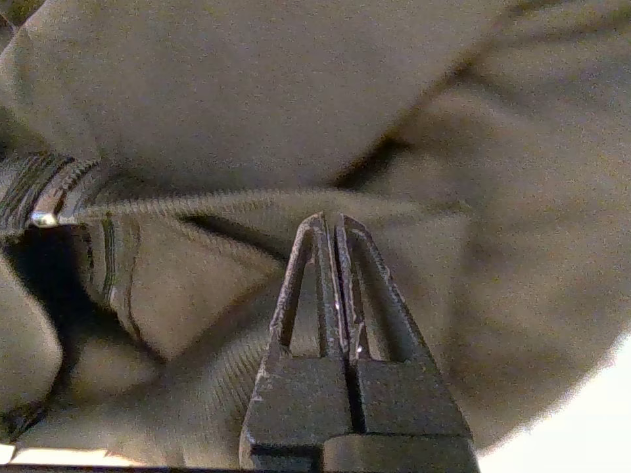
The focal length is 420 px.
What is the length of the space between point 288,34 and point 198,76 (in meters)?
0.043

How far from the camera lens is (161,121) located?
0.615ft

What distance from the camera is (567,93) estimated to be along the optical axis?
141mm

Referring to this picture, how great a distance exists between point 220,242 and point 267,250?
2.0 cm

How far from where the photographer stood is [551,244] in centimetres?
15.1

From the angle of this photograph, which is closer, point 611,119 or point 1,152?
point 611,119

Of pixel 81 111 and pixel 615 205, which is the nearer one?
pixel 615 205

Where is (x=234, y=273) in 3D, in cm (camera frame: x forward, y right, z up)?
(17.9, -3.5, -1.6)

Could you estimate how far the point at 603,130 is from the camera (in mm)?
140

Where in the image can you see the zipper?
(49,200)

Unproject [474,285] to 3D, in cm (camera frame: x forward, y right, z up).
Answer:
(16.1, 6.0, -1.8)

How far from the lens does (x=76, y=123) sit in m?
0.207

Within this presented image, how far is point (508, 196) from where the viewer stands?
0.494 ft

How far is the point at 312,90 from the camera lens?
15.6 cm

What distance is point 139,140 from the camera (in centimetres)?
19.5

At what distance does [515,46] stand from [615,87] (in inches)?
1.29

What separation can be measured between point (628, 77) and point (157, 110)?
0.176 metres

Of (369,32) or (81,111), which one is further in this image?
(81,111)
